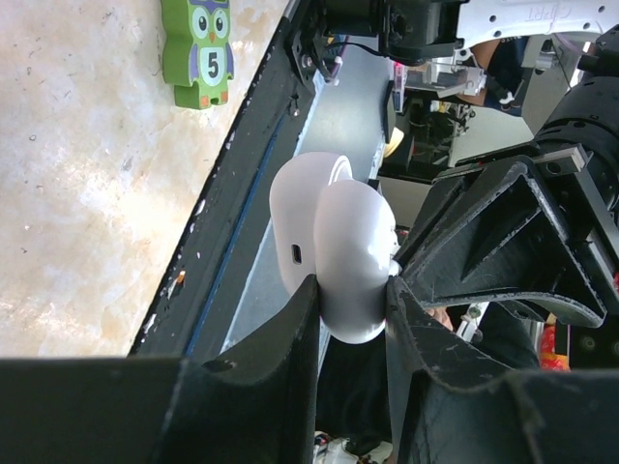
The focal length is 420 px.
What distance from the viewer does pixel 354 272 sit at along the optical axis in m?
0.124

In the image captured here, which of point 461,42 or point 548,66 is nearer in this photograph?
point 461,42

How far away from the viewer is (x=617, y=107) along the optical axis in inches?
8.74

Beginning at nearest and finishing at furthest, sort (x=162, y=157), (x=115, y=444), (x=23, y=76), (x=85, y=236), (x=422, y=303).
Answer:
(x=115, y=444) → (x=422, y=303) → (x=23, y=76) → (x=85, y=236) → (x=162, y=157)

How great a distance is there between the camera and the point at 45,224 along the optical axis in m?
0.219

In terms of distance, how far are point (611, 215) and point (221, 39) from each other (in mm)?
261

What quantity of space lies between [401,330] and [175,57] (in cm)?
23.8

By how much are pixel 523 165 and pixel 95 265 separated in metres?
0.235

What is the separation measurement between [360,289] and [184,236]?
0.230 metres

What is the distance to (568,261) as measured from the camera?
0.188 m

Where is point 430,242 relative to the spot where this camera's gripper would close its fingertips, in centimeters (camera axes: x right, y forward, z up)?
(3.5, 2.3, 1.5)

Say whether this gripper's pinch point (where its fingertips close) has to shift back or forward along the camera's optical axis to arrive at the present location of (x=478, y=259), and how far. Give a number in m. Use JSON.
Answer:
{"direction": "forward", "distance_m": 0.030}

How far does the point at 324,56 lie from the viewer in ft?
1.616

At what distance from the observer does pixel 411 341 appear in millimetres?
87

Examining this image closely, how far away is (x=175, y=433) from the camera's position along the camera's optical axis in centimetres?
3.4

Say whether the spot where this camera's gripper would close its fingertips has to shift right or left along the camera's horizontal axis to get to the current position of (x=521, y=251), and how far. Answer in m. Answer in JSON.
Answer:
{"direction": "right", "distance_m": 0.086}

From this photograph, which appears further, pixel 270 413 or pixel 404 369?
pixel 404 369

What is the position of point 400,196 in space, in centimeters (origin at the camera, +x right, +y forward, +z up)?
(110.2, 493.6, 42.3)

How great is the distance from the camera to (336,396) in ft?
3.411

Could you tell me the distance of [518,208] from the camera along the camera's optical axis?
183mm

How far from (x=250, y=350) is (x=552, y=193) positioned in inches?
6.80

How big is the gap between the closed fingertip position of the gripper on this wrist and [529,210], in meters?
0.094

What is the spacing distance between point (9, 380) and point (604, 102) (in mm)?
285

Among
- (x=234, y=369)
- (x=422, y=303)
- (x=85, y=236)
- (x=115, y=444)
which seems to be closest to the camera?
(x=115, y=444)

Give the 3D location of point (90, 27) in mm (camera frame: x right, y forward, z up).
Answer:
(-108, 218, 101)

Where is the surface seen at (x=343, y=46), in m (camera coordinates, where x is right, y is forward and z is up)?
(0.048, 0.573, 0.255)

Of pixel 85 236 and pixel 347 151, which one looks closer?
pixel 85 236
